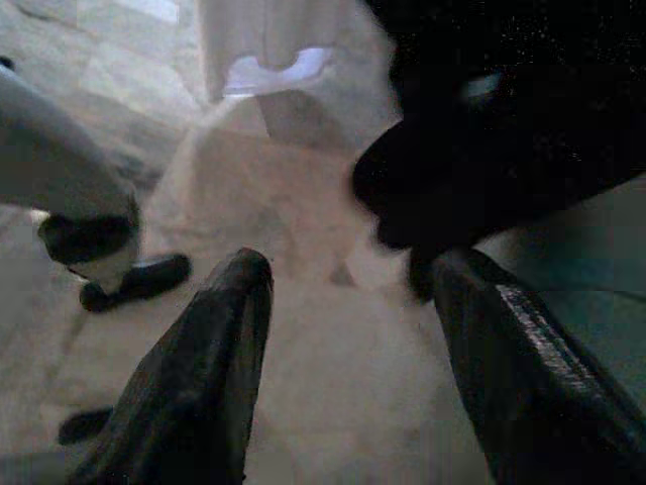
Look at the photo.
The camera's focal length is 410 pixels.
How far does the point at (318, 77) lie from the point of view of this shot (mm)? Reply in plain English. From the lens, the point at (318, 77) is about 943 mm away.
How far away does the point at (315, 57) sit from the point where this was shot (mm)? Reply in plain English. The camera sees the point at (315, 57) at a depth of 885 mm.
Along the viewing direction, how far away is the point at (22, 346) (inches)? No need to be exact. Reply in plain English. The range from the camera to the point at (22, 346) is 25 in.
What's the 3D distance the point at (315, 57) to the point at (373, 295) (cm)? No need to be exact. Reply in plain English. The segment joining the point at (315, 57) and the point at (373, 295) has a length of 53 cm.
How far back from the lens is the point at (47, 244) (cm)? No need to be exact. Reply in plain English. In this image, the depth of the point at (47, 244) is roughly 39 cm.
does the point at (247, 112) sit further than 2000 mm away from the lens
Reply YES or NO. NO.
